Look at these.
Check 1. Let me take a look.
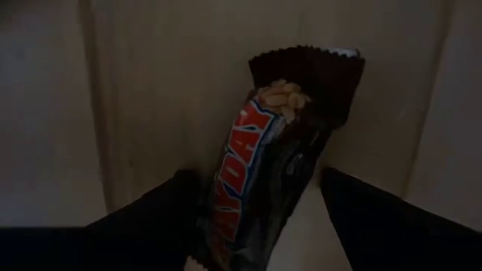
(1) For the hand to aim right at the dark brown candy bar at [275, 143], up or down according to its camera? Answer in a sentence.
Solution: Going by the hand-eye camera, the hand must shift toward the dark brown candy bar at [275, 143] up.
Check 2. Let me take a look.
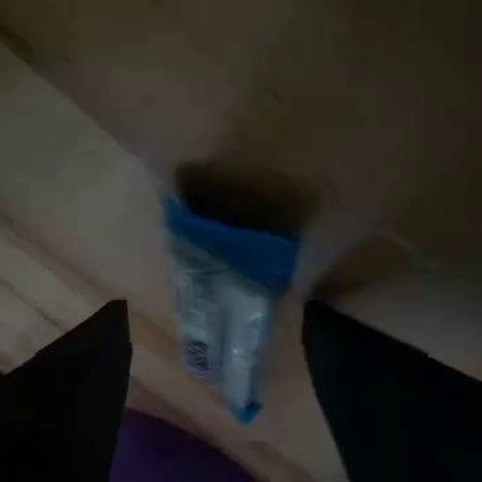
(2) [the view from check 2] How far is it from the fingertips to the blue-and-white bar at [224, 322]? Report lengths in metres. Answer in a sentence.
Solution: The Euclidean distance from the gripper fingertips to the blue-and-white bar at [224, 322] is 0.008 m.
